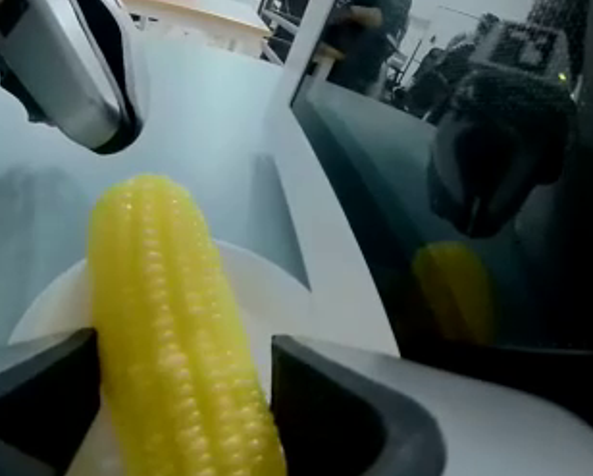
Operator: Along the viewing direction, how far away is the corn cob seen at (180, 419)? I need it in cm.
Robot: 8.2 cm
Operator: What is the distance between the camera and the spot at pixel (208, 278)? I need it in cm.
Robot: 10.7 cm
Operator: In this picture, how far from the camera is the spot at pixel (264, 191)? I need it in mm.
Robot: 243 mm
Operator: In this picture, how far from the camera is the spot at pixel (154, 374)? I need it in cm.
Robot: 8.6 cm
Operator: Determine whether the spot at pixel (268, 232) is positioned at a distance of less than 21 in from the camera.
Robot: Yes
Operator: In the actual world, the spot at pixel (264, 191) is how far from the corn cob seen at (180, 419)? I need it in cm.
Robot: 18.8 cm
